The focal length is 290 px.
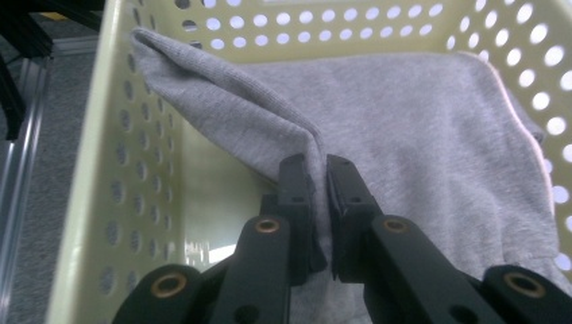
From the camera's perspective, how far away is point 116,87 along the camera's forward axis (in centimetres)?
11.4

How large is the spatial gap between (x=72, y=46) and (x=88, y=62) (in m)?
0.083

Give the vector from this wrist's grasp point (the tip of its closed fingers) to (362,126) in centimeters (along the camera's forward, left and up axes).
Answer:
(5.4, -3.4, 2.8)

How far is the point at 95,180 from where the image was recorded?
9.3 cm

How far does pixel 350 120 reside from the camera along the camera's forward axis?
171mm

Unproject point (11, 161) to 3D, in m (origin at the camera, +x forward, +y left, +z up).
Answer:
(0.875, 0.827, 0.003)

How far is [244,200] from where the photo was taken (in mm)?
174

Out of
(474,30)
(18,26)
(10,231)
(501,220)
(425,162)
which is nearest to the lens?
(501,220)

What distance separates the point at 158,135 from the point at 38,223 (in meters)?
0.937

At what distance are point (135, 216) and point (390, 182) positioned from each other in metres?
0.114

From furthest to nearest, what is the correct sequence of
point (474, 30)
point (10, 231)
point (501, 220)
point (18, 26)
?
point (18, 26)
point (10, 231)
point (474, 30)
point (501, 220)

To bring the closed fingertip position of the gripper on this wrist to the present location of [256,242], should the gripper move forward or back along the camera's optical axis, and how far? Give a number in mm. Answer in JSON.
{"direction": "back", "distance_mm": 48}

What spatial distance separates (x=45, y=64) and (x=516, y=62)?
132.5 centimetres

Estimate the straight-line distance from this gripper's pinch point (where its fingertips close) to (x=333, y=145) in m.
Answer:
0.056

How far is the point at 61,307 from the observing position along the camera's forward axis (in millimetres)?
77

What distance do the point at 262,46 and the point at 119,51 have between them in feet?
0.364

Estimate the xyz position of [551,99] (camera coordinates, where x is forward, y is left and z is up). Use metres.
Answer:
(0.143, -0.130, 0.031)

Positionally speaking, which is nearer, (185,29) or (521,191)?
(521,191)

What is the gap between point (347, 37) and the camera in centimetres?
20.7

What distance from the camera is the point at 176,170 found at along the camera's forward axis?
16.9 cm

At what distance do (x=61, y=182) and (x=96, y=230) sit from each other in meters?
0.989

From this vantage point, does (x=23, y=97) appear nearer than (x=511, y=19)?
No

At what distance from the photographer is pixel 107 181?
0.326 ft

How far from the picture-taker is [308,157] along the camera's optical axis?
10.6 cm

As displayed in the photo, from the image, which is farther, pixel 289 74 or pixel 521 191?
pixel 289 74

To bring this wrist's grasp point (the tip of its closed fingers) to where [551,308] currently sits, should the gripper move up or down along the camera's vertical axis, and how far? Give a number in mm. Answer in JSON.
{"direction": "down", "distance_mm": 18}

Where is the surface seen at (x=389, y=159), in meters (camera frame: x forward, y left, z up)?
(0.151, -0.053, 0.001)
